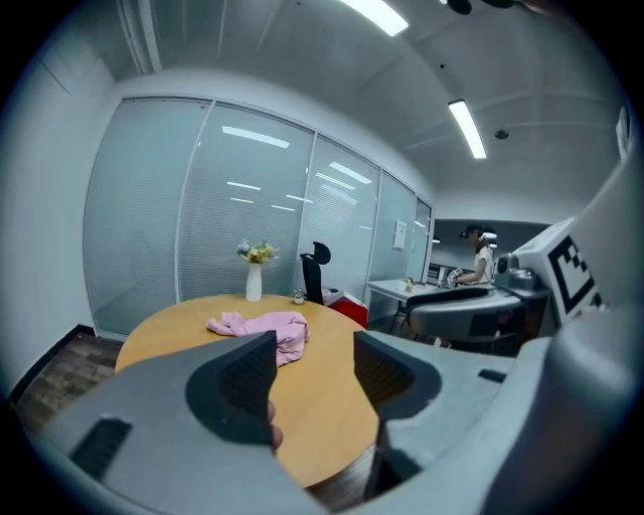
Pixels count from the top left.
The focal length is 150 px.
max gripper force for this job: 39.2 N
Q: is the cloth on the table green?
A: no, it's pink
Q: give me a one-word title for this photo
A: office
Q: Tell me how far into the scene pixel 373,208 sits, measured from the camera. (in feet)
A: 6.6 ft
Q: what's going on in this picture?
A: a gripper is held over a round wooden table with a crumpled pink cloth and a white vase of flowers on it, in a room with glass partitions.
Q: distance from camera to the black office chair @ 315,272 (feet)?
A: 3.6 ft
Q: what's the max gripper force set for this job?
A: the max gripper force is set to 39.2 N.
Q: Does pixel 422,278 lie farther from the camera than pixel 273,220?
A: yes
